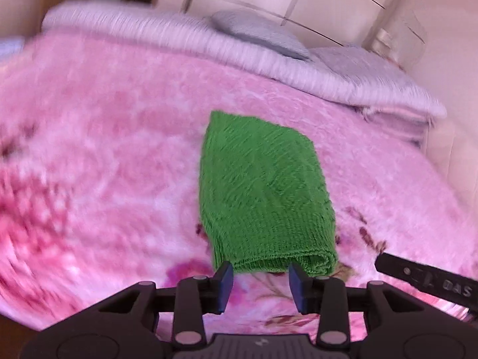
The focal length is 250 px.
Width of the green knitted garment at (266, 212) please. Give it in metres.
For the green knitted garment at (266, 212), the width is 0.181 m.

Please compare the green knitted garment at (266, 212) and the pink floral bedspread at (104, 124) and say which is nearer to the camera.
Measured from the camera, the closer of the green knitted garment at (266, 212) and the pink floral bedspread at (104, 124) is the green knitted garment.

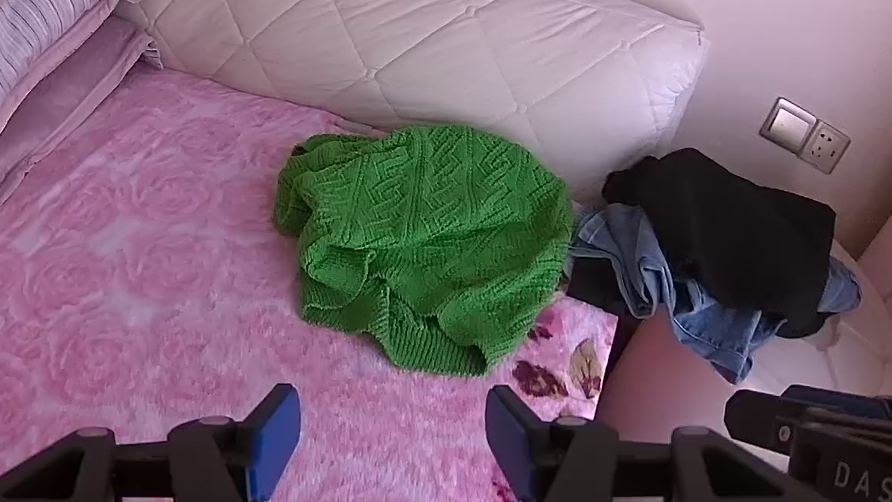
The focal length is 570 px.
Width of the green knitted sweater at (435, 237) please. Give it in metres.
For the green knitted sweater at (435, 237), the width is 0.354 m.

